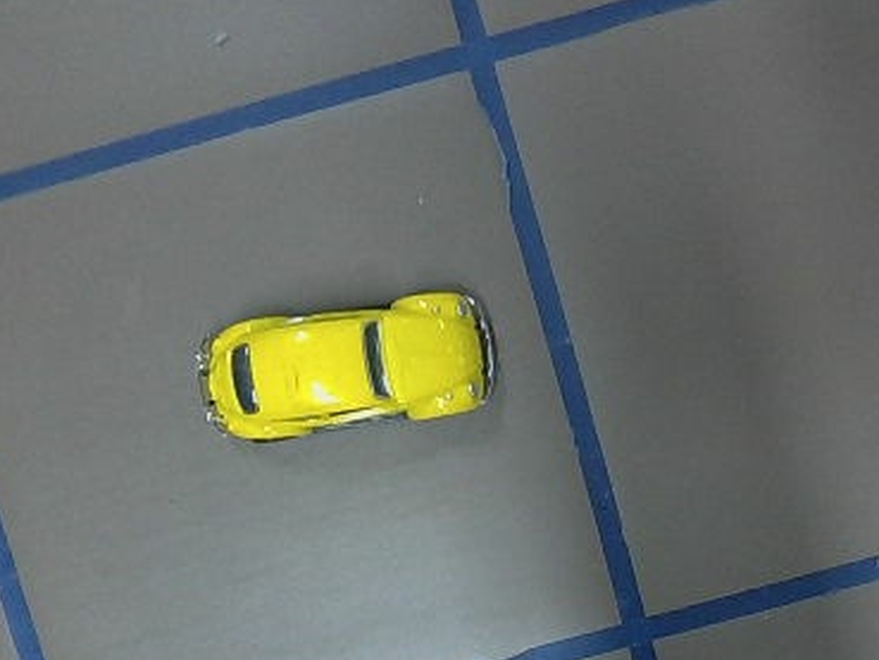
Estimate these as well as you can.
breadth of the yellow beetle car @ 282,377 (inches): 1.5
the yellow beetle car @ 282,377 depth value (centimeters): 38.2
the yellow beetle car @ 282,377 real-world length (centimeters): 10.5
